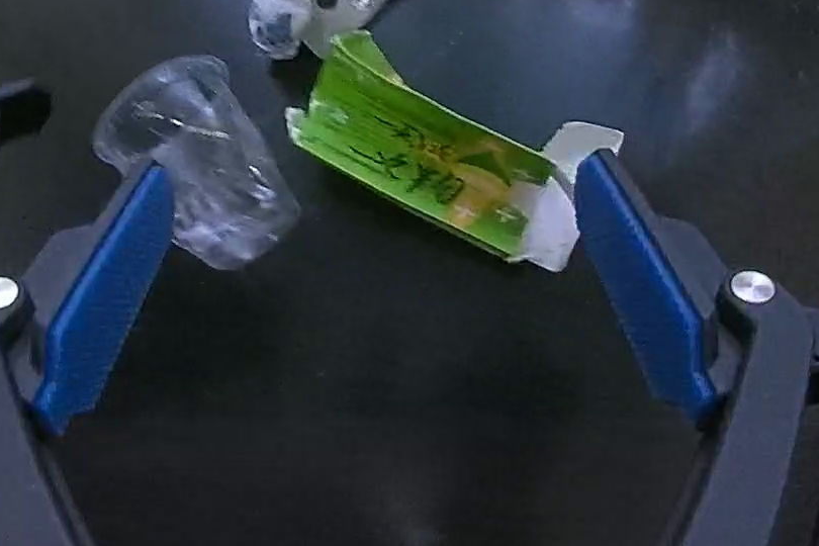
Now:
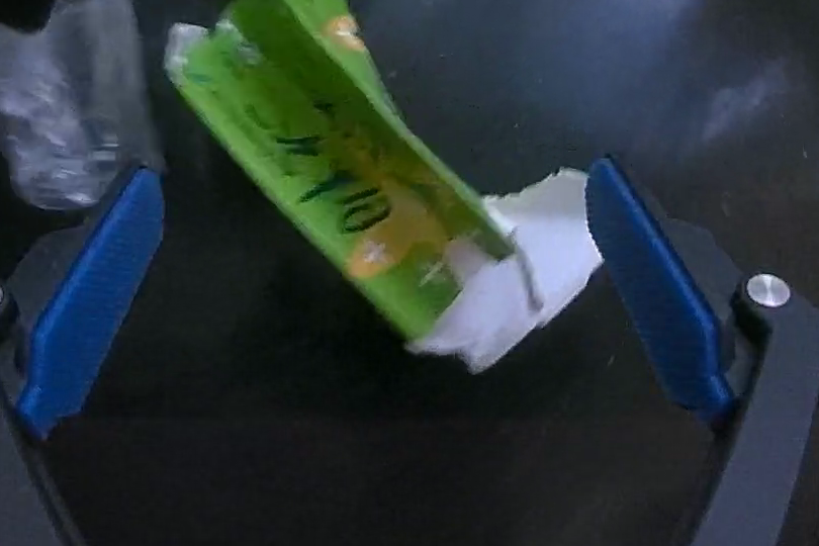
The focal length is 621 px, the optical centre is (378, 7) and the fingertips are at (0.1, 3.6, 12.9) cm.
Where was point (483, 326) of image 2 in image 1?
[550, 241]
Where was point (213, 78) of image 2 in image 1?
[321, 137]
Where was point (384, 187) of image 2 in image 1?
[455, 172]
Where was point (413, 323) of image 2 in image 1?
[505, 246]
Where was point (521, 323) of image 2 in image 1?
[574, 234]
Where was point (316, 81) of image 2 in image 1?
[393, 118]
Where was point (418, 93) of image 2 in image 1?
[462, 106]
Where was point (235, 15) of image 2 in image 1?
[320, 94]
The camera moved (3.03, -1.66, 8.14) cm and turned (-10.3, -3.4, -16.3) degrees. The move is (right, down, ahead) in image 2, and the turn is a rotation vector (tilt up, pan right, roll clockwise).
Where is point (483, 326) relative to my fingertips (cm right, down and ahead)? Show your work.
Match in image 1: (550, 241)
Lens distortion: noticeable, but triangulation still works here
Corrected for the turn = (550, 241) rotated by (10.3, 3.4, 16.3) degrees = (524, 166)
Disparity in y = 166 - 326 = -160 px
Pixels from centre = 166 - 7 = 159 px
Depth = (focal length · move down - pixels from centre · move ahead) / disparity = (621 · (-1.66) - 159 · 8.14) / (-160) = (-1030.86 - 1294.26) / (-160) = -2325.12 / (-160) = 14.5 cm
Right of the camera ≈ 2.8 cm
Down from the camera ≈ 8.3 cm
From the fingertips = (right, down, depth) - fingertips = (2.8, 8.3, 14.5) - (0.1, 3.6, 12.9) = (2.7, 4.7, 1.6) cm
Is that point where the fingertips would close? no
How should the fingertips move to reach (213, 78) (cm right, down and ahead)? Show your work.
Match in image 1: (321, 137)
Lens distortion: small
Corrected for the turn = (321, 137) rotated by (10.3, 3.4, 16.3) degrees = (341, 9)
Disparity in x = 341 - 213 = 128 px
Pixels from centre = 341 - 378 = -37 px
Depth = (focal length · move right - pixels from centre · move ahead) / disparity = (621 · 3.03 - (-37) · 8.14) / 128 = (1881.63 - (-301.18)) / 128 = 2182.81 / 128 = 17.1 cm
Right of the camera = (x - centre x) · depth / focal length = (213 - 378) · 17.1 / 621 = -4.5 cm
Down from the camera = (y - centre y) · depth / focal length = (78 - 7) · 17.1 / 621 = 2.0 cm
From the fingertips = (right, down, depth) - fingertips = (-4.5, 2.0, 17.1) - (0.1, 3.6, 12.9) = (-4.6, -1.6, 4.2) cm
Is that point where the fingertips would close? no
